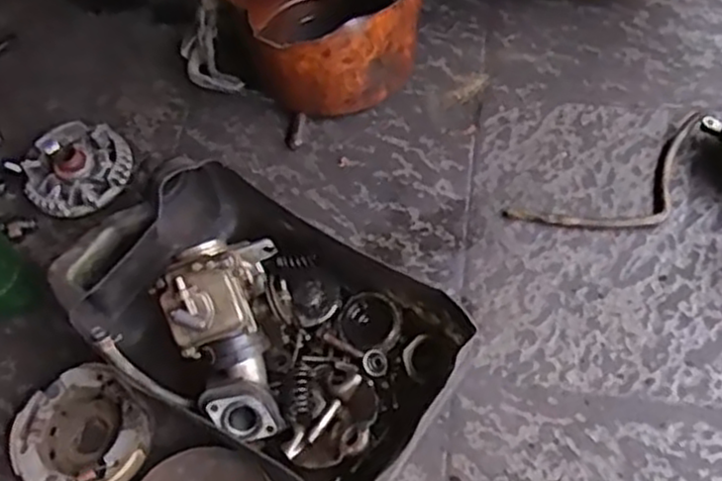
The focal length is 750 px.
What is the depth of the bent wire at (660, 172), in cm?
67.7
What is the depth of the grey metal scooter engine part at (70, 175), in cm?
73.1
